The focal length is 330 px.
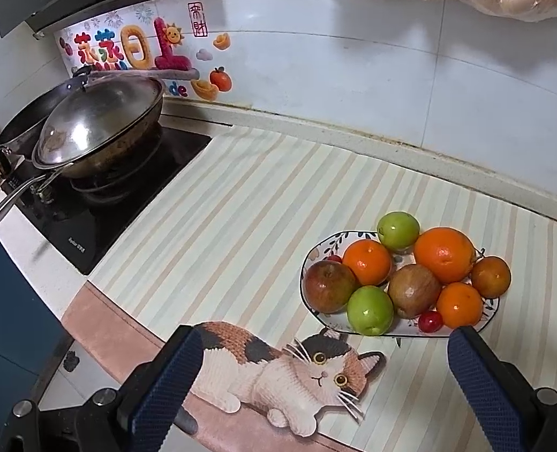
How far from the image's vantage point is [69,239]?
1.903 ft

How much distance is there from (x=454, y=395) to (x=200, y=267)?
1.327ft

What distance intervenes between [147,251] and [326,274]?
32.7cm

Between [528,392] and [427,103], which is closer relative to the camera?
[528,392]

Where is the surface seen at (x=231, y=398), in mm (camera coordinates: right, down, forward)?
(-64, 212, 364)

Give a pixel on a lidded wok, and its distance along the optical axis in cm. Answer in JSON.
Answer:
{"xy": [99, 129], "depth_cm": 51.4}

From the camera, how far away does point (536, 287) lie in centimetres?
38.1

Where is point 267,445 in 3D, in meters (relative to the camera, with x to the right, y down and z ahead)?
(-0.021, 0.255, 0.321)

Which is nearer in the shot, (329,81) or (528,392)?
(528,392)

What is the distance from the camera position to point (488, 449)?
0.858 feet

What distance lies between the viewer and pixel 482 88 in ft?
1.291

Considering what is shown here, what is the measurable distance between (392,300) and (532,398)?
318mm

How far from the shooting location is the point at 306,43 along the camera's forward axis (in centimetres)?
50.3

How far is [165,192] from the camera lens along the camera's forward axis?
0.622 m

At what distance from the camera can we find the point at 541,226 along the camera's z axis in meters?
0.446

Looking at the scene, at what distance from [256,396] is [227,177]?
1.316 feet

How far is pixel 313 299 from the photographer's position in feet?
1.231

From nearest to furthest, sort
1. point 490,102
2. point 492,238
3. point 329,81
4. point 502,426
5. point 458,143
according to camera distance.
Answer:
point 502,426
point 490,102
point 492,238
point 458,143
point 329,81

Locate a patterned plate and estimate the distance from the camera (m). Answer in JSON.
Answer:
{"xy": [316, 250], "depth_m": 0.456}
